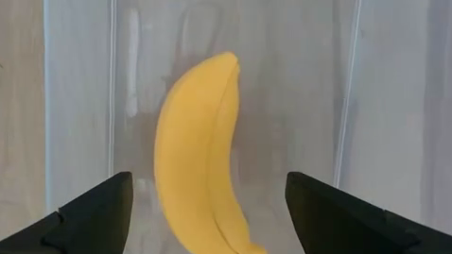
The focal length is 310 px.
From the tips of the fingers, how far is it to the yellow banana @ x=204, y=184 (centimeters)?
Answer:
0.7
